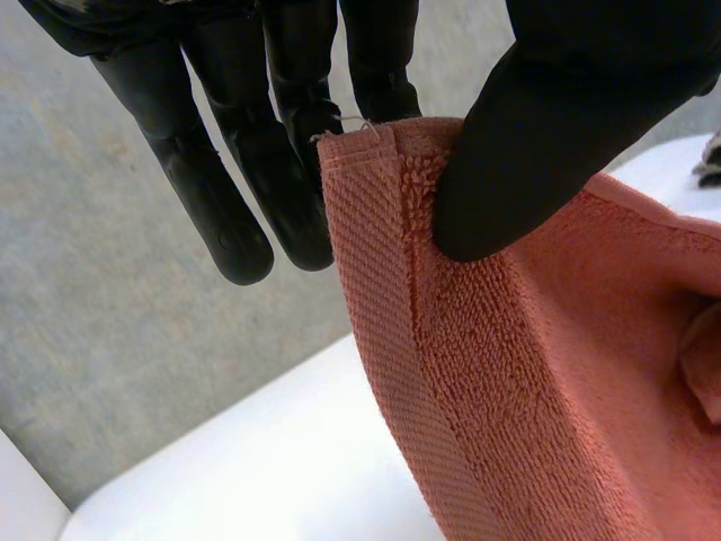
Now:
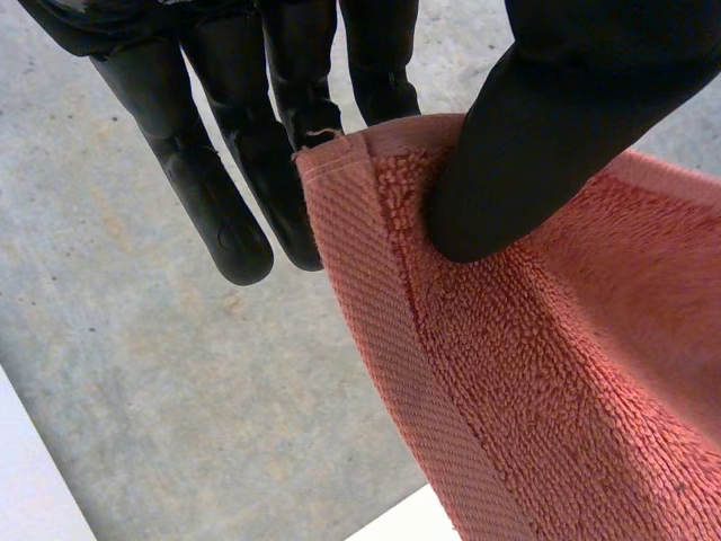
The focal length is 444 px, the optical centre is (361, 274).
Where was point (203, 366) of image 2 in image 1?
[86, 219]
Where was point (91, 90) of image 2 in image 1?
out of view
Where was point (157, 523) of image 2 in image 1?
[45, 381]
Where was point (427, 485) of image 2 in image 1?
[332, 345]
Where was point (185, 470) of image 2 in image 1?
[73, 328]
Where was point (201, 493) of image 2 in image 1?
[93, 351]
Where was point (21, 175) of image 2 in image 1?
out of view
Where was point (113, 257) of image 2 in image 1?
out of view
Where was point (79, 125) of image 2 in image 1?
out of view
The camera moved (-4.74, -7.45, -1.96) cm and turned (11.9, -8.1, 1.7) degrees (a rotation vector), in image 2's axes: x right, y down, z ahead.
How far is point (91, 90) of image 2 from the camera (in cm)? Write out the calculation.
In image 1: out of view, so can't triangulate
Estimated depth: about 67.5 cm
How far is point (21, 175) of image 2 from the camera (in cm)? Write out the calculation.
In image 1: out of view, so can't triangulate
Estimated depth: about 64.9 cm
